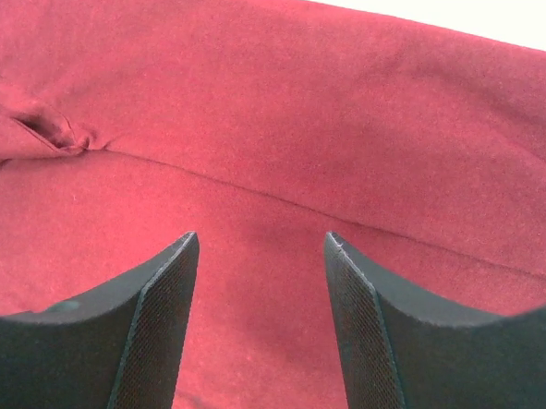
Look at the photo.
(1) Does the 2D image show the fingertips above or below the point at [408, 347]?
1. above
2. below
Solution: 1.
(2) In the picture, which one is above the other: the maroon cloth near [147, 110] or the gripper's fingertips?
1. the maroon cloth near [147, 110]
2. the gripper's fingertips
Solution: 1.
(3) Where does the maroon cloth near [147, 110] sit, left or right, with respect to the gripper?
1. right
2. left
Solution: 2.
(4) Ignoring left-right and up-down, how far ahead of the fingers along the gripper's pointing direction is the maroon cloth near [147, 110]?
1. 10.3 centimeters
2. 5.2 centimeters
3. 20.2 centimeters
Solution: 1.
